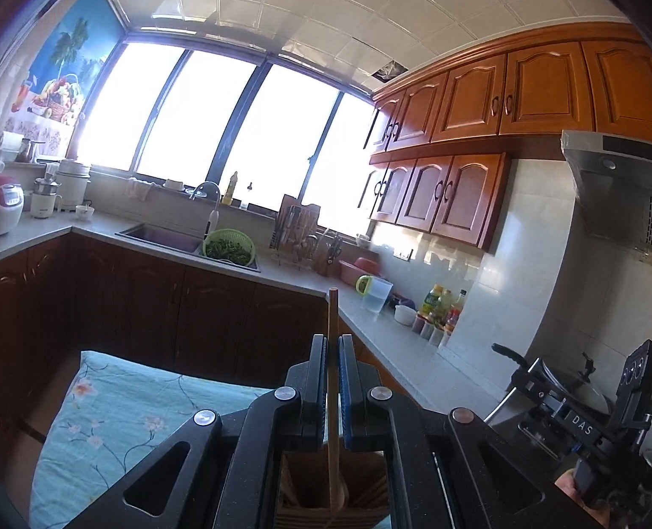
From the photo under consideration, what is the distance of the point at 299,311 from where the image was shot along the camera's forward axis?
1152mm

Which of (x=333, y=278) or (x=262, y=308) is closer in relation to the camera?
(x=262, y=308)

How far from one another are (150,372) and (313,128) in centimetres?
171.4

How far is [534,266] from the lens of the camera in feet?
2.288

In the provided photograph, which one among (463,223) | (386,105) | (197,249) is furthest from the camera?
(386,105)

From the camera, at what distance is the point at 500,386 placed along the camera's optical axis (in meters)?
0.693

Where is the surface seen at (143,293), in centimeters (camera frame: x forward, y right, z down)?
(96.5, -78.8, 11.6)

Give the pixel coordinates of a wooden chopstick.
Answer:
(332, 393)

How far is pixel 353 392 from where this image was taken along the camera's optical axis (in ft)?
0.257

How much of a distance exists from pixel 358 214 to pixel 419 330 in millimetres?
998

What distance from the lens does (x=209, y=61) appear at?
4.497ft

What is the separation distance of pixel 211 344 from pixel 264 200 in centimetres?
96.7

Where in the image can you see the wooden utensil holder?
[329,504]

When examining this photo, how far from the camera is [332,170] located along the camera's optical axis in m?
1.750

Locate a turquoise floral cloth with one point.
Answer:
(117,418)

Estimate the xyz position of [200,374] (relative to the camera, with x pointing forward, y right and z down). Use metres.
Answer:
(1.073, -0.583, 0.501)

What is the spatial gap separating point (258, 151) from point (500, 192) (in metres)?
1.409

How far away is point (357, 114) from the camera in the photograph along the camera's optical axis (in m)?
1.735

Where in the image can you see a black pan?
(554, 381)

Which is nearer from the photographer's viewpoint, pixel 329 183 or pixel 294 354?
pixel 294 354

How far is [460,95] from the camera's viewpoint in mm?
1033
